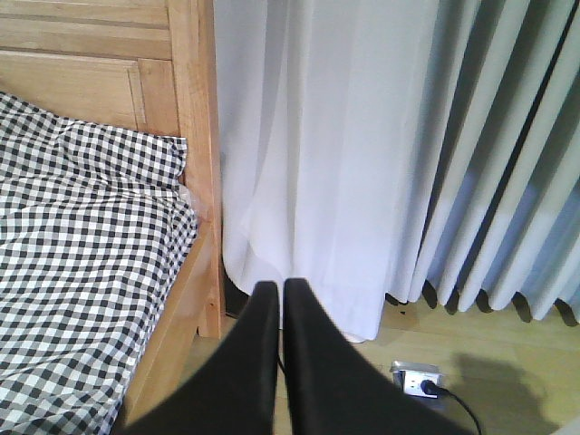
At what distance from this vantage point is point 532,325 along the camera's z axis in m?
1.32

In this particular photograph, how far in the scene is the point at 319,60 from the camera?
0.84 metres

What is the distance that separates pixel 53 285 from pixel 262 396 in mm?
679

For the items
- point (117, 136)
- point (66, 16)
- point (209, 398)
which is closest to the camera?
point (209, 398)

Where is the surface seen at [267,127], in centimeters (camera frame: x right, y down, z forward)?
(-2.6, -15.5, 97.9)

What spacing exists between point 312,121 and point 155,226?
1.210 feet

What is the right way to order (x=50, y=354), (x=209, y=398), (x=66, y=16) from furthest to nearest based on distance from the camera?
1. (x=66, y=16)
2. (x=50, y=354)
3. (x=209, y=398)

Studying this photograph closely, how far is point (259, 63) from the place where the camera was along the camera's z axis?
3.048 ft

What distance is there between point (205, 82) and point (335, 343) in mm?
783

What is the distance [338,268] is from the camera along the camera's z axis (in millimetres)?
1084

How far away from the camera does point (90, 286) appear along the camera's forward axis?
65.5 centimetres

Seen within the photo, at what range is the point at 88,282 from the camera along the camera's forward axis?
662 mm

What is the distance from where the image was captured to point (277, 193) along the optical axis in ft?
3.32

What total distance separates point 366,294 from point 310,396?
108.3 centimetres

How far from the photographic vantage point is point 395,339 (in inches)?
49.41

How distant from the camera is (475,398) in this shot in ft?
3.67

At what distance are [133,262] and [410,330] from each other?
88.7cm

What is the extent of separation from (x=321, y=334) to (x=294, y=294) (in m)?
0.02

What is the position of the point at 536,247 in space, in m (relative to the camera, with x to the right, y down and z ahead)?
(0.668, 0.130, 1.180)

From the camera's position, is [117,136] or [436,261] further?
[436,261]

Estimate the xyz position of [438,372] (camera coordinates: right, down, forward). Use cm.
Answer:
(39.6, 43.8, 113.2)

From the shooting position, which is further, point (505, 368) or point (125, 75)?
point (505, 368)

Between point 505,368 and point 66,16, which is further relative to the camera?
point 505,368
